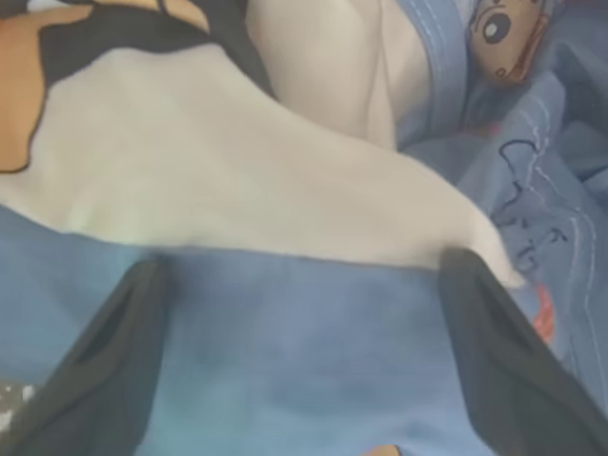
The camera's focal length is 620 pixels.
Question: I want to know how far point x=606, y=246 is from the camera. In cm, please.
Answer: I'd say 14.7 centimetres.

Question: Order point x=125, y=339 and point x=590, y=22 by distance to the camera: which is closest?
Answer: Point x=125, y=339 is in front.

Question: Along the viewing direction, how far away is point x=343, y=76? In cm, please.
Answer: 12.8 centimetres.

Question: What depth does the camera see point x=575, y=451 at? In cm, please.
Answer: The camera is 6.8 centimetres from point x=575, y=451.

Question: What's the camera depth reading for point x=473, y=62? In cm, please.
Answer: 16.7 centimetres, roughly.

Question: distance from camera to point x=590, y=355? In cm, please.
Answer: It's 15.0 centimetres away.

Question: From point x=575, y=451, how far is point x=125, y=339? In cm, please.
Answer: About 5.7 centimetres, straight-line.

